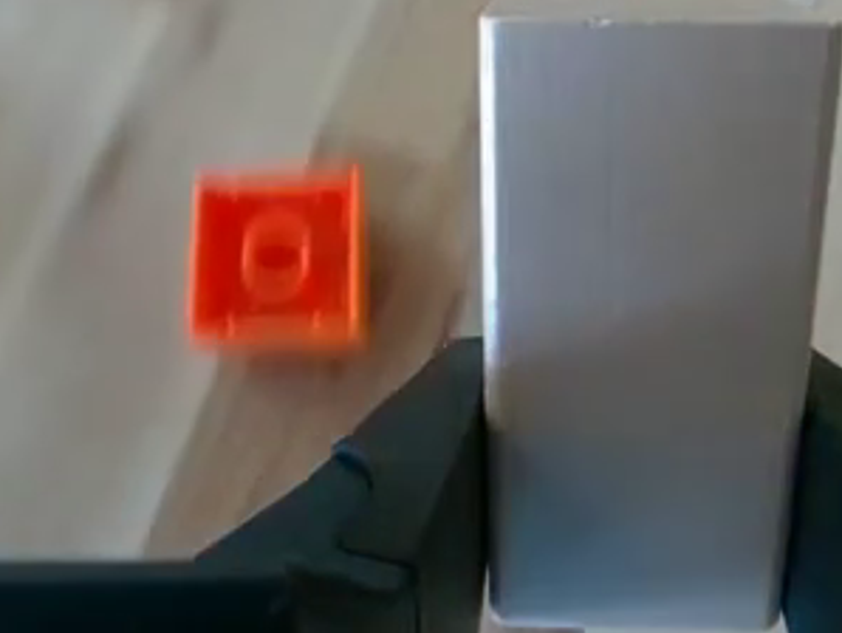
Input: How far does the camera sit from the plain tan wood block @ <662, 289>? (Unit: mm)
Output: Somewhere near 81 mm.
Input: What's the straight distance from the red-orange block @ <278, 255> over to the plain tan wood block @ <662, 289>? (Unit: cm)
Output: ~11.7 cm
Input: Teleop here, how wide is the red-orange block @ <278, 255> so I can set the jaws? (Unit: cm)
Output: About 3.4 cm across.
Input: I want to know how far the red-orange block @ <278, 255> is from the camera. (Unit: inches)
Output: The red-orange block @ <278, 255> sits about 7.1 in away.
